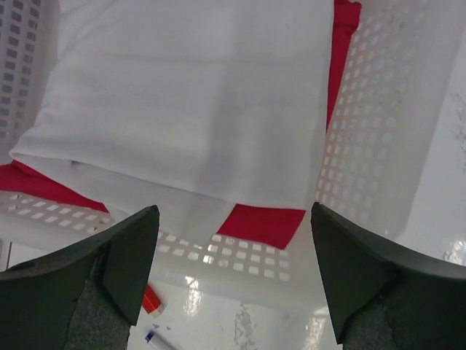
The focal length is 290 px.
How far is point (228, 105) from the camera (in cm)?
21.2
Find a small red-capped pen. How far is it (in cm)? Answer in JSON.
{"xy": [153, 305], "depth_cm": 28.1}
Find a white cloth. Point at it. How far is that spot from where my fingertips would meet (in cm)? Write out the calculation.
Where the fingertips would meet: pixel (233, 212), depth ≈ 14.9 cm
White cloth: pixel (185, 106), depth ≈ 21.4 cm
Ahead = object depth - fingertip depth = 21.4 - 14.9 = 6.5 cm
Right of the fingertips ≈ -3.7 cm
Down from the fingertips ≈ -7.1 cm
Straight-line distance = sqrt(ahead^2 + right^2 + down^2) = sqrt(6.5^2 + (-3.7)^2 + (-7.1)^2) = 10.3 cm
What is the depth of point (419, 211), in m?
0.263
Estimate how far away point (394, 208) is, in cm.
16.3
